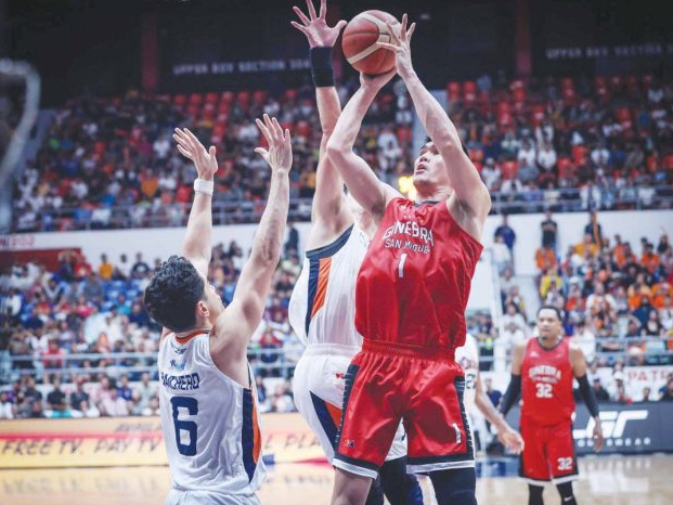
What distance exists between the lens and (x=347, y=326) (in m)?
5.12

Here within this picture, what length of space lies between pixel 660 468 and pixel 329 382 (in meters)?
8.68

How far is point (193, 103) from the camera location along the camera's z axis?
2404cm

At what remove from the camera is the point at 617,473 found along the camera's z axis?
12.0 meters

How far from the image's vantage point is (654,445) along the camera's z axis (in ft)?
46.4

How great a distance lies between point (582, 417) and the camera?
46.2ft

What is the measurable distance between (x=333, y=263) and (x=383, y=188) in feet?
2.10

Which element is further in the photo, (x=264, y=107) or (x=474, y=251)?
(x=264, y=107)

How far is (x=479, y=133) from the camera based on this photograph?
2219 cm

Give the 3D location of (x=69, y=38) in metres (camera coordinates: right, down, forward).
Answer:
(-6.43, -5.16, 23.48)

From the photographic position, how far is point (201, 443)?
3.91 meters

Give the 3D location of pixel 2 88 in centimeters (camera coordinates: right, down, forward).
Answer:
(-74, -36, 214)

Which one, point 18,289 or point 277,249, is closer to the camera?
point 277,249

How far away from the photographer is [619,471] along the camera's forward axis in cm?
1210

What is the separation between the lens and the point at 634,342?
51.9ft

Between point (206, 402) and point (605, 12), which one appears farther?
point (605, 12)

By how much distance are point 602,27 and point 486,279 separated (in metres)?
9.17

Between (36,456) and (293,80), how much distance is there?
517 inches

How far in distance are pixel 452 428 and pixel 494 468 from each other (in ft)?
29.0

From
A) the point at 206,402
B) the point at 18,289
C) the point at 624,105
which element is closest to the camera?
the point at 206,402

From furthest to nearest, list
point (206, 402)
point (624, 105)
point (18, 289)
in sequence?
point (624, 105) > point (18, 289) > point (206, 402)

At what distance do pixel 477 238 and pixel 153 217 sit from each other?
640 inches

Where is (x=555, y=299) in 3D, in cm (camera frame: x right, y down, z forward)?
(391, 84, 1736)
